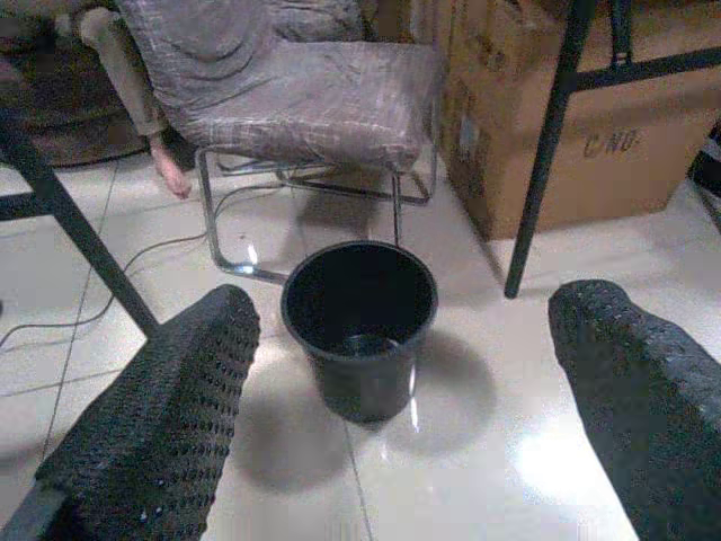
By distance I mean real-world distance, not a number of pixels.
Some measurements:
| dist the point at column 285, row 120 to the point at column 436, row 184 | 21.6 inches |
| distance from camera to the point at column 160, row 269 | 40.7 inches |
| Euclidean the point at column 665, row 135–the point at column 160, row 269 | 42.8 inches |
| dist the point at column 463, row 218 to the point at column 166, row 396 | 42.0 inches |
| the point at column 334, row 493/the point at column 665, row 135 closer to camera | The point at column 334, row 493 |
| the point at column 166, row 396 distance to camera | 2.5 inches |
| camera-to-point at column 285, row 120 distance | 28.2 inches |
